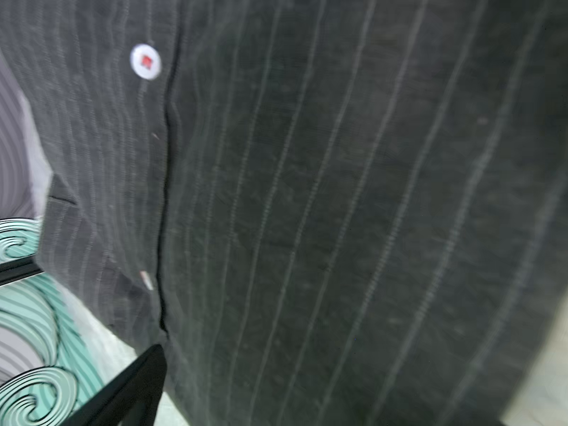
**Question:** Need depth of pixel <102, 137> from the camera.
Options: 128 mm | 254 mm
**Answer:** 128 mm

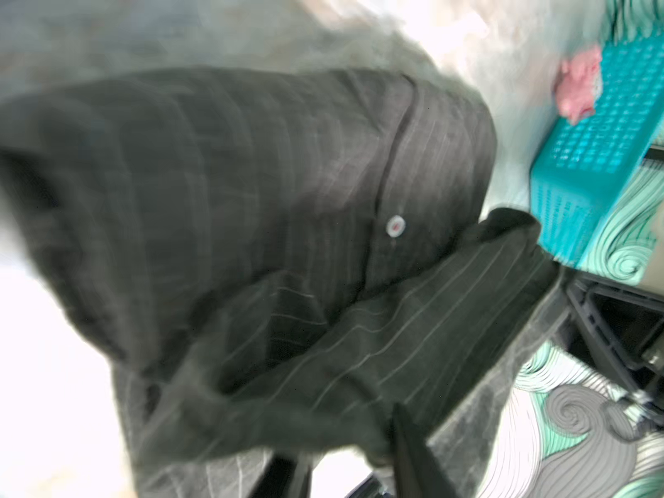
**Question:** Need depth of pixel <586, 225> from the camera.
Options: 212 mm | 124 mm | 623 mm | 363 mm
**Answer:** 363 mm

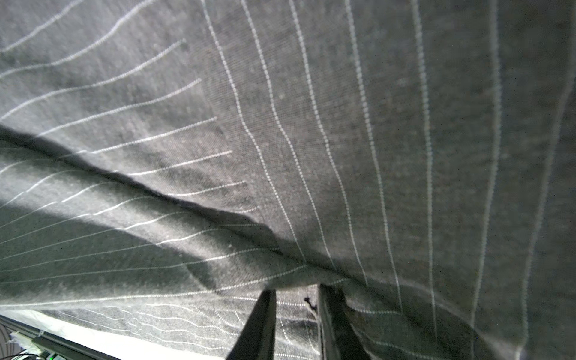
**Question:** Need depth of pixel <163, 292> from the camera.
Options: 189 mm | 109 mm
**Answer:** 109 mm

